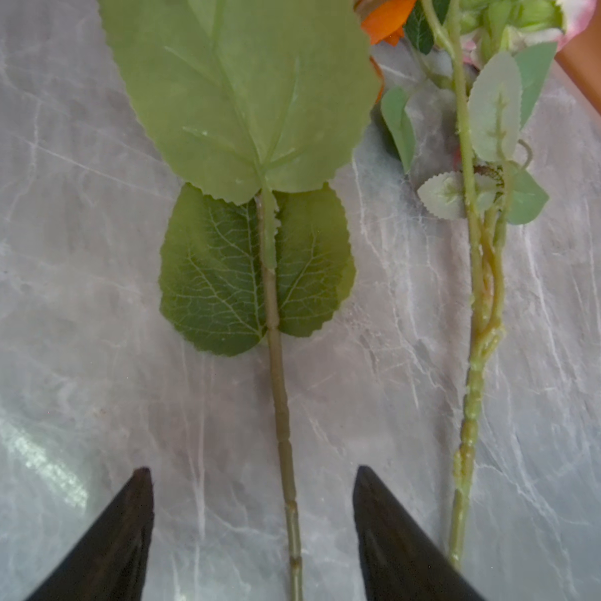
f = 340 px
Operator: am I lined up on the thin stem at (265, 201) to within 5 cm
Robot: no
Operator: Tell me the gap between the fingertips and the leaf at (495, 94).
Robot: roughly 16.6 cm
Operator: find the forward offset of the thin stem at (265, 201) from the fingertips along the gripper's axis
Robot: roughly 5.2 cm
